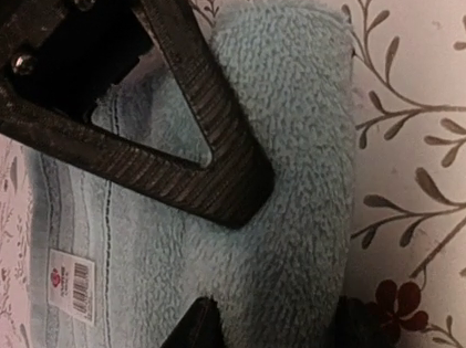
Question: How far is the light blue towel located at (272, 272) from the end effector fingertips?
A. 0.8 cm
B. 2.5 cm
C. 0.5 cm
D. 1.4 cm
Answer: B.

